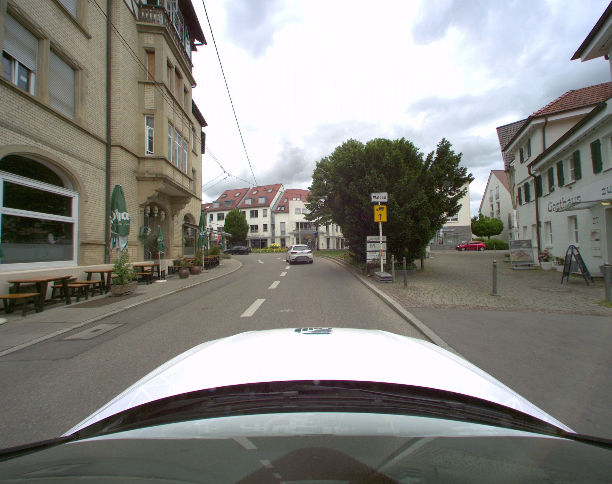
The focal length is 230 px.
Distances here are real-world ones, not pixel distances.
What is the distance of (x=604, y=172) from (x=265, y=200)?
47.6 metres

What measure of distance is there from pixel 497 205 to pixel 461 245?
1974 cm

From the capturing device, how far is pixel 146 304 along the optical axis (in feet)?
20.8

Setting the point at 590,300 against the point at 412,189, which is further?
the point at 412,189

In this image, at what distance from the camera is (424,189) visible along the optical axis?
28.9ft

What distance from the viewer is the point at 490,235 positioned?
39.4 meters

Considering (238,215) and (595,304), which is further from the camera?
(238,215)

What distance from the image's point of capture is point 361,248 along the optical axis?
1063 cm

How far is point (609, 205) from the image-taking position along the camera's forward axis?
7910 millimetres

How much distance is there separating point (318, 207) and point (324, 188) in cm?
1449

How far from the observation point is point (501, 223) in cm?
3774

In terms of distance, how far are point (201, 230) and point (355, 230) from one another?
10603mm

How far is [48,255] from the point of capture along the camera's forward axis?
6.69m

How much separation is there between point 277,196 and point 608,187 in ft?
161

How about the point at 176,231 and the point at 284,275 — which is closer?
the point at 284,275

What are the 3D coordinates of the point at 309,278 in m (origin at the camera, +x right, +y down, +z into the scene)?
(-0.05, 1.60, 9.71)

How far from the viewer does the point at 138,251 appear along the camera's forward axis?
993 cm

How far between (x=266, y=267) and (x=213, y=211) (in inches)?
1752

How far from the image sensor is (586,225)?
29.8 feet

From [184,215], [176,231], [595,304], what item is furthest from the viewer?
[184,215]

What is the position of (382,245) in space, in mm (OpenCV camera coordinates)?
(2945, 204, 9287)

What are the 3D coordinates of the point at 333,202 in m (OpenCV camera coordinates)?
(1.27, -2.04, 12.50)

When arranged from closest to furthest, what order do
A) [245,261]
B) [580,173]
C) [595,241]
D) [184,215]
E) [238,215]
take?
[595,241]
[580,173]
[184,215]
[245,261]
[238,215]
